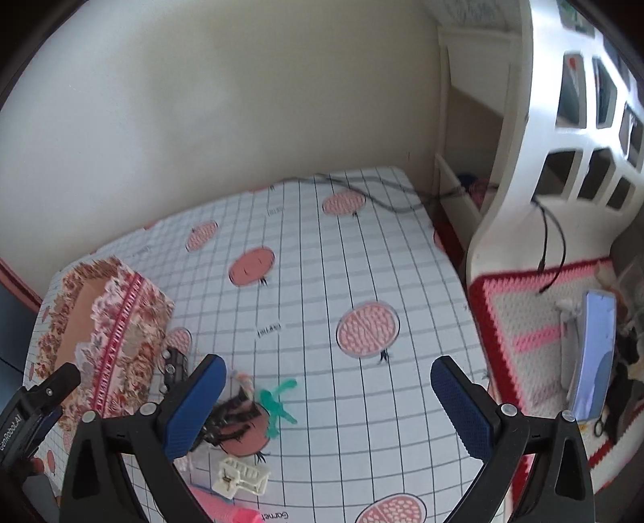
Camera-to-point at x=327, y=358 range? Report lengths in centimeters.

25.6 cm

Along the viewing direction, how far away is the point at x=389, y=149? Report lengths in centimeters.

43.2 cm

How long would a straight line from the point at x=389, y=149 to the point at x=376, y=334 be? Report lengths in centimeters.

37.5 cm

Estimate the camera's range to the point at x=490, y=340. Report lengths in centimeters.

24.1 cm

